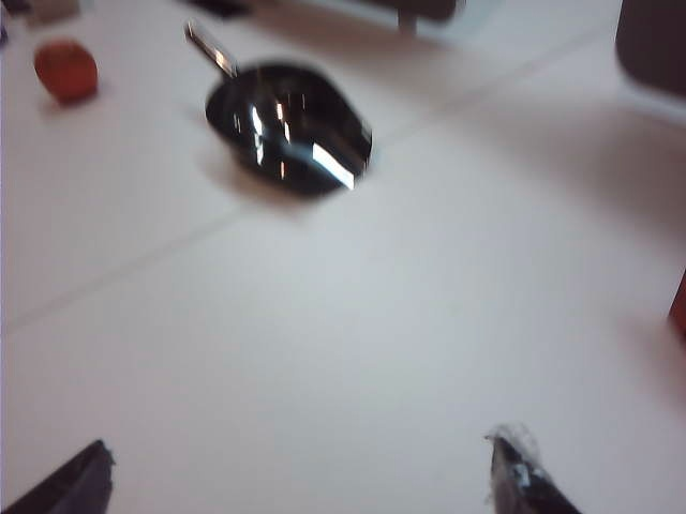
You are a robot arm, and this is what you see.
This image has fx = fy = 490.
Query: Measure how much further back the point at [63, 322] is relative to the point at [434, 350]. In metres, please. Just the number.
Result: 0.06
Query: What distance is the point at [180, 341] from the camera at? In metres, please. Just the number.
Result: 0.32
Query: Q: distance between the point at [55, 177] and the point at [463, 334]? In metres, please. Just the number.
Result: 0.45
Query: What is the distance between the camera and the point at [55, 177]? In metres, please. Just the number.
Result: 0.51
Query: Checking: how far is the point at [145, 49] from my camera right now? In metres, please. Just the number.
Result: 0.79
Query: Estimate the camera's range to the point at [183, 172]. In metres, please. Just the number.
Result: 0.48
